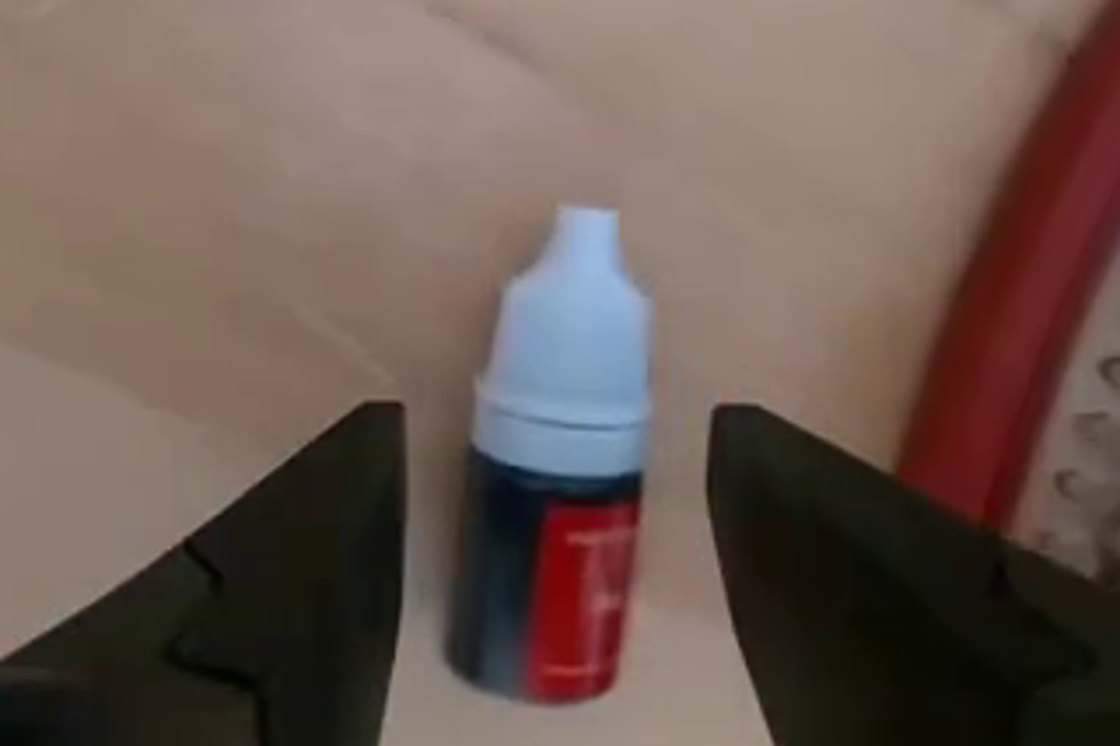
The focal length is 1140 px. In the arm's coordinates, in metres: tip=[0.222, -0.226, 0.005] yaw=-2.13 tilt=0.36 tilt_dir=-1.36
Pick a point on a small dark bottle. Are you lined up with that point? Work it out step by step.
Small dark bottle: pixel (565, 408)
Where the gripper would land: (543, 446)
Gap right in the image: about 0.002 m
Gap up in the image: about 0.004 m
Image right, in the arm's axes = (cos(yaw), sin(yaw)) = (cos(-2.13), sin(-2.13)) = (-0.531, -0.848)
Image up, in the arm's axes = (-sin(yaw), cos(yaw)) = (0.848, -0.531)
Move = gap right * image right + gap up * image up = 0.002 * (-0.531, -0.848) + 0.004 * (0.848, -0.531) = (0.002, -0.004) m
New position = tip + move = (0.222, -0.226) + (0.002, -0.004) = (0.224, -0.230) m
Distance to move = sqrt(0.002^2 + (-0.004)^2) = 0.004 m
Lined up (within 0.02 m)? 0.004 < 0.02, so yes
